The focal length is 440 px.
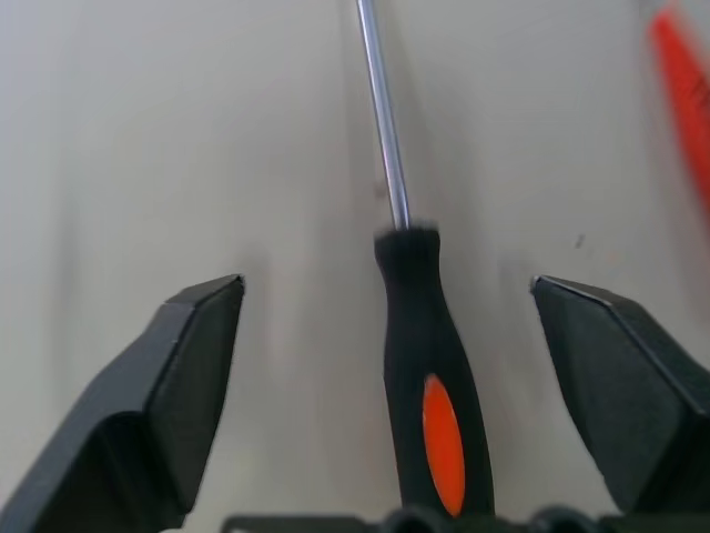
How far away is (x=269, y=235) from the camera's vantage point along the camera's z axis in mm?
124

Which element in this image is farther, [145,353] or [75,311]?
[75,311]

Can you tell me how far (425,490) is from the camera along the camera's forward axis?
9.6 centimetres

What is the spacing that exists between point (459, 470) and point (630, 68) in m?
0.136

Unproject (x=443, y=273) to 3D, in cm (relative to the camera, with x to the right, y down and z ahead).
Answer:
(2.5, 0.1, 12.4)

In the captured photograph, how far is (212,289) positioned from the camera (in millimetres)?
86

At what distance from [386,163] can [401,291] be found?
0.128ft

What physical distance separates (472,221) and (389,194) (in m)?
0.025

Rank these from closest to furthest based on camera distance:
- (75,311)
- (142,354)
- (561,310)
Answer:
(142,354) < (561,310) < (75,311)

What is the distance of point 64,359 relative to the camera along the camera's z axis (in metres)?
0.116

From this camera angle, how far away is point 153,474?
0.064m

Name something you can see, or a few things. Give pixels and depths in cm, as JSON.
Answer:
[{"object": "orange-and-black screwdriver", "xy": [427, 368], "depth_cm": 10.2}]

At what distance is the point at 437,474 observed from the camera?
0.096m

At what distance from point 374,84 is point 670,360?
0.332 ft

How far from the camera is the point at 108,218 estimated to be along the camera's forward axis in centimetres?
12.2

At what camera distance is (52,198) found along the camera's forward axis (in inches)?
4.87

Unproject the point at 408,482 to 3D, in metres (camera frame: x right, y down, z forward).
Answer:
(0.012, 0.048, 0.098)

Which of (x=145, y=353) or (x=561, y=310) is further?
(x=561, y=310)
